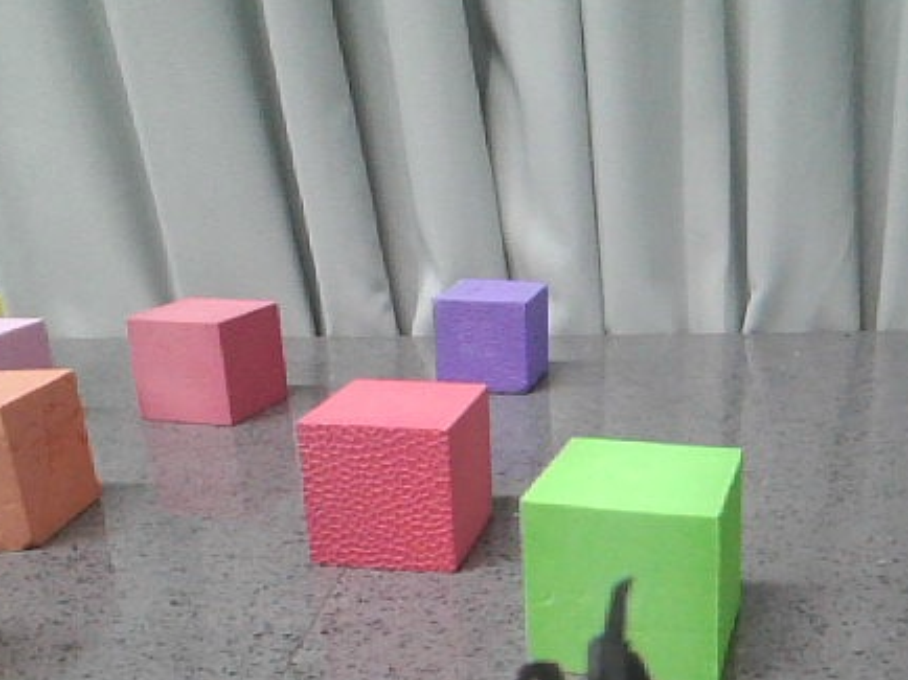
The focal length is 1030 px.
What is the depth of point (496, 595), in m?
0.382
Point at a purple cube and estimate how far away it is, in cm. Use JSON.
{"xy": [490, 321], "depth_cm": 62.1}
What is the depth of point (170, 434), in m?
0.573
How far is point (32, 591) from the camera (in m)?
0.395
